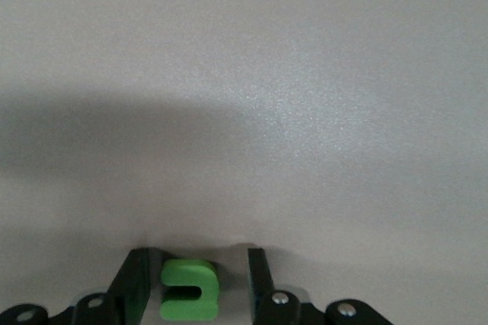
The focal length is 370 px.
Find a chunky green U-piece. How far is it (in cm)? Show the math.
Pixel: (191, 297)
Opposite edges: (190, 259), (190, 320)
Size in pixels = 320 - 259 = 61 px
True size ≈ 2.5 cm
Distance from the camera = focal length * true size / size in pixels = 370 * 2.5 / 61 = 15.2 cm
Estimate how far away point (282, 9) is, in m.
0.158
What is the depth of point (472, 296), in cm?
16.9
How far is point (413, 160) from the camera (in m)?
0.164
